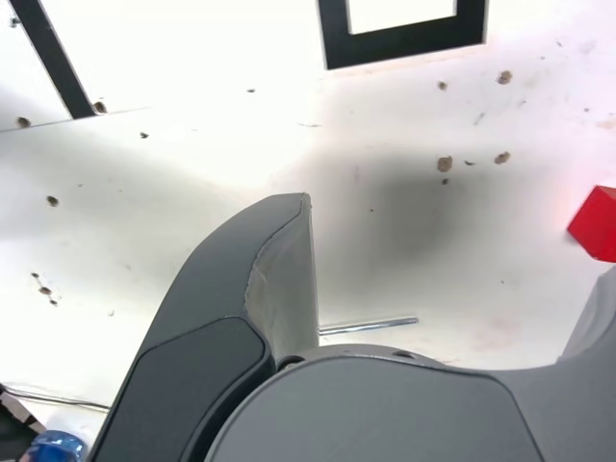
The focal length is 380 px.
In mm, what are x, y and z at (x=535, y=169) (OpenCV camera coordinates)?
(167, -45, 269)

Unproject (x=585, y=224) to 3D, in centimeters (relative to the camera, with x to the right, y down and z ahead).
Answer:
(20.7, -0.5, 27.4)

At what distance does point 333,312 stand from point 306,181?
14.2 centimetres

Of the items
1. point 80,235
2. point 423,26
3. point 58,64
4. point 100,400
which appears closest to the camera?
point 423,26

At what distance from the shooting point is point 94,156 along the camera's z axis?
11.39 inches

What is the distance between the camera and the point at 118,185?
0.992ft

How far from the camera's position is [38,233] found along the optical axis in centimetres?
33.6

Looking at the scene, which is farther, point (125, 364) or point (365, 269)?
point (125, 364)

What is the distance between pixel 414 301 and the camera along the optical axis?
0.348 meters

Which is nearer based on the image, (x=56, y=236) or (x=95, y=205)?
(x=95, y=205)

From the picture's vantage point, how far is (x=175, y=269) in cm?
34.9

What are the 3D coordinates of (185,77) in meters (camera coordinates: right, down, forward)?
(-0.081, -0.104, 0.251)

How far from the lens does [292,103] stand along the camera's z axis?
256 millimetres

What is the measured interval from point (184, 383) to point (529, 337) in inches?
15.40

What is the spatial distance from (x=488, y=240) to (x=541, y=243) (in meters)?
0.043

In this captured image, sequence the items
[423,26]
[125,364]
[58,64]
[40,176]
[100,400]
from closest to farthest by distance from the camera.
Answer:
[423,26]
[58,64]
[40,176]
[125,364]
[100,400]

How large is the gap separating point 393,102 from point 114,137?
8.05 inches

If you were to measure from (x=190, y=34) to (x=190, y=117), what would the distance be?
5.4cm

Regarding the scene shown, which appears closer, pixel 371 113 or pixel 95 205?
pixel 371 113

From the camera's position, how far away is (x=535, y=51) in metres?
0.228

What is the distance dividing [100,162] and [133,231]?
2.58 inches

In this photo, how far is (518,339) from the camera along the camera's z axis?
0.366m

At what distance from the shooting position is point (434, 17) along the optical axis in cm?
22.2
